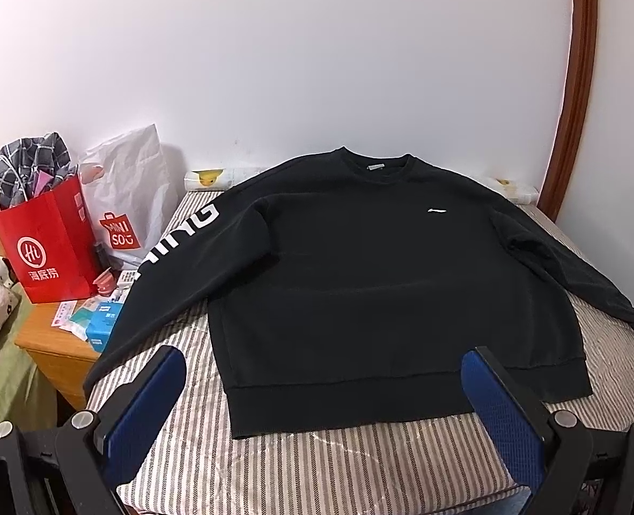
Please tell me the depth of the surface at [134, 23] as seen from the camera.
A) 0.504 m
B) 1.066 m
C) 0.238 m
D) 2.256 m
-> A
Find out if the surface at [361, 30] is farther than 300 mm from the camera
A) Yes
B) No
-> A
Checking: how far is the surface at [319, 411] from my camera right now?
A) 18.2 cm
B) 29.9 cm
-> B
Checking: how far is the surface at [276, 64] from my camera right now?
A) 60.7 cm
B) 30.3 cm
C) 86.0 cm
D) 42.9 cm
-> A
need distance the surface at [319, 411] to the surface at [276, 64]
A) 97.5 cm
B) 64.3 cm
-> B
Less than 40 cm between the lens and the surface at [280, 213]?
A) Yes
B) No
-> B
